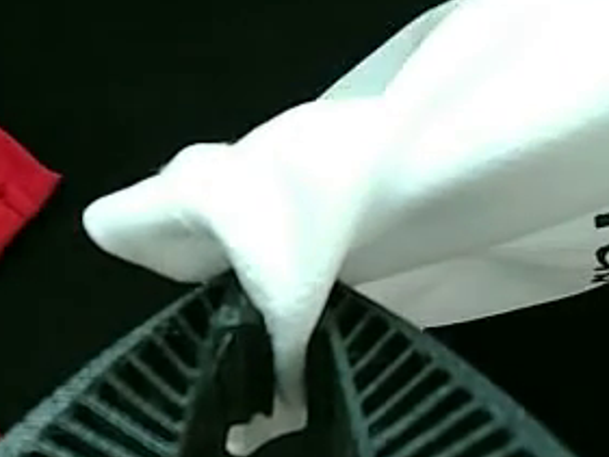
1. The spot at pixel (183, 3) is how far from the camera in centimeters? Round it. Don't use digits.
thirty-three centimetres
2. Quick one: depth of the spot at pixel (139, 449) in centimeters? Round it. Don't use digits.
ten centimetres
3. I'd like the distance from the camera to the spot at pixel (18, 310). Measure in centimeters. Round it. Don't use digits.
thirty-three centimetres
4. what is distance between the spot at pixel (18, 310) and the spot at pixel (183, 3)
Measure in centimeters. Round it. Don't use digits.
eleven centimetres
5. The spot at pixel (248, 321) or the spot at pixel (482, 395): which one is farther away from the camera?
the spot at pixel (248, 321)
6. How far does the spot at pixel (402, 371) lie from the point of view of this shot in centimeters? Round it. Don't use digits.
eleven centimetres
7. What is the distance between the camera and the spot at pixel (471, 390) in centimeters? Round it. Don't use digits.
ten centimetres
